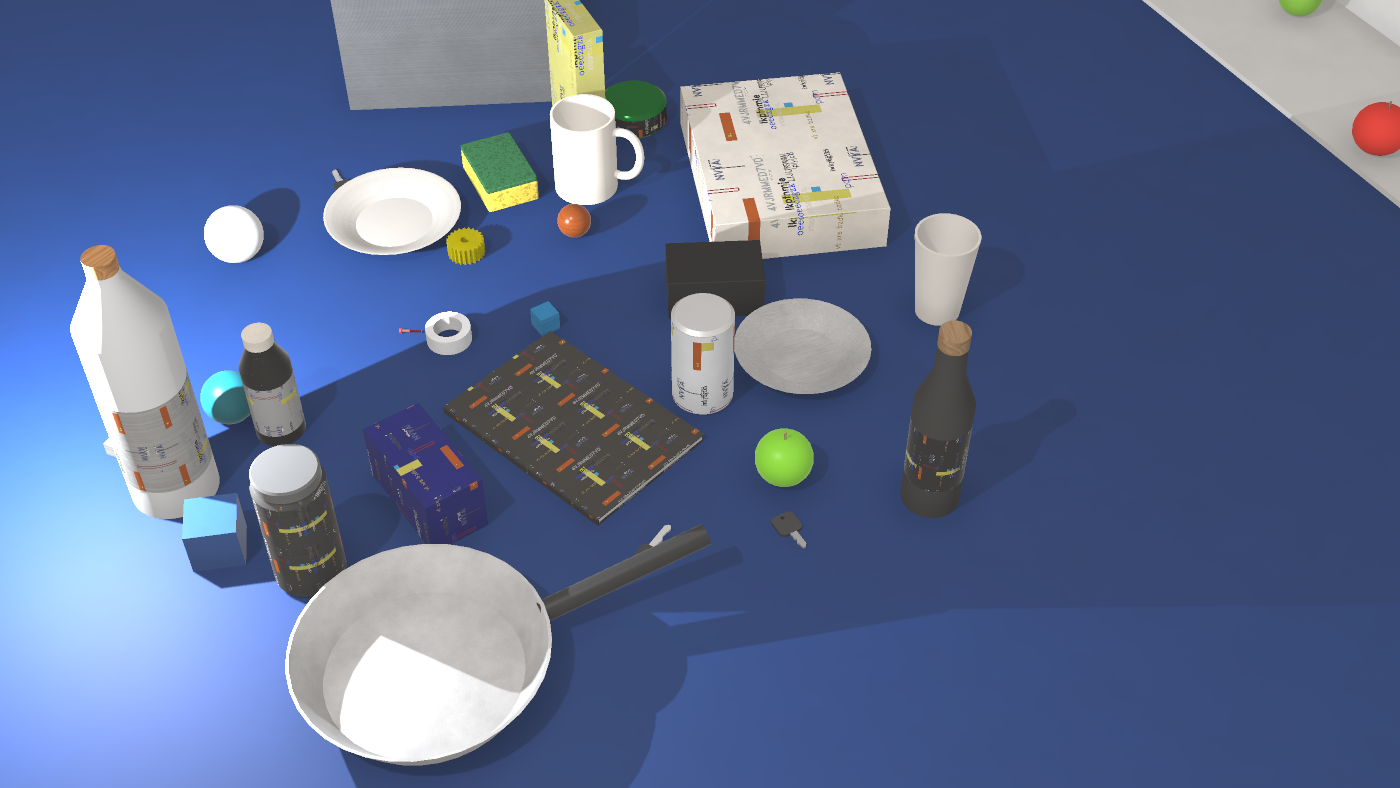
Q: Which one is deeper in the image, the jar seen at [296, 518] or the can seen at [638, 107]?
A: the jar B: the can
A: B
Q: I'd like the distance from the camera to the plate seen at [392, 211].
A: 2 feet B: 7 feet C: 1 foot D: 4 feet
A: B
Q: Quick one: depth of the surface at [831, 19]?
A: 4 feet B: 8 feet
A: B
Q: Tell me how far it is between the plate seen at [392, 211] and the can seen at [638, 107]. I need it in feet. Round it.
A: 1 foot.
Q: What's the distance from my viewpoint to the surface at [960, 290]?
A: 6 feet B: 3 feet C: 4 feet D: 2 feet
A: A
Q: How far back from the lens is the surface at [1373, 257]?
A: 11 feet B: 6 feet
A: B
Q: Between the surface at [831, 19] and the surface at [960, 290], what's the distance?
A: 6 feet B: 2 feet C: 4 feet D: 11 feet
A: B
